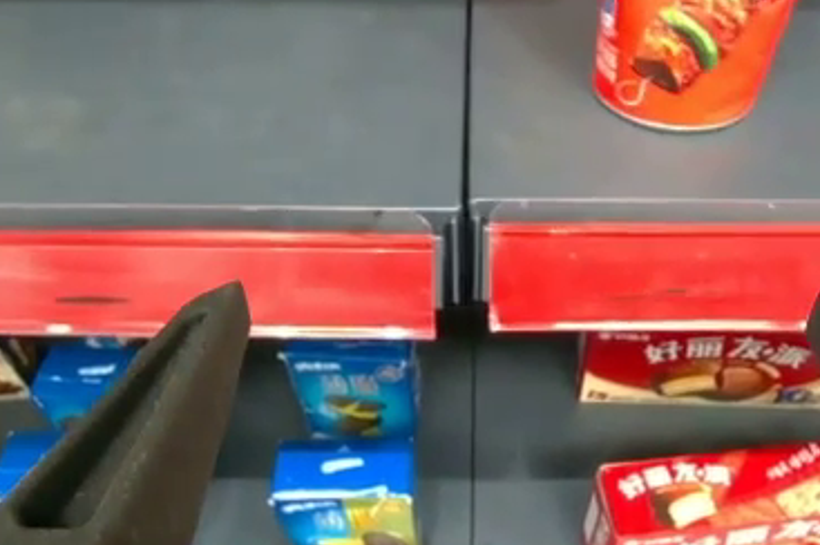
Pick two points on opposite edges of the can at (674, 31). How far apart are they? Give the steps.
True size ≈ 6.3 cm
Edge pixels: (599, 31), (783, 31)
Size in the image = 783 - 599 = 184 px
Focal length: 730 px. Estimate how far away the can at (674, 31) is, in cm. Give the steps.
Depth = focal length * true size / size in the image = 730 * 6.3 / 184 = 25.0 cm
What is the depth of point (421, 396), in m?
0.674
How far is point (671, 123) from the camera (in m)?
0.273
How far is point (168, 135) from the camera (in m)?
0.283
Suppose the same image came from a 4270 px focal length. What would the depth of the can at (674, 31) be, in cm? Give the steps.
Depth = focal length * true size / size in the image = 4270 * 6.3 / 184 = 146.2 cm
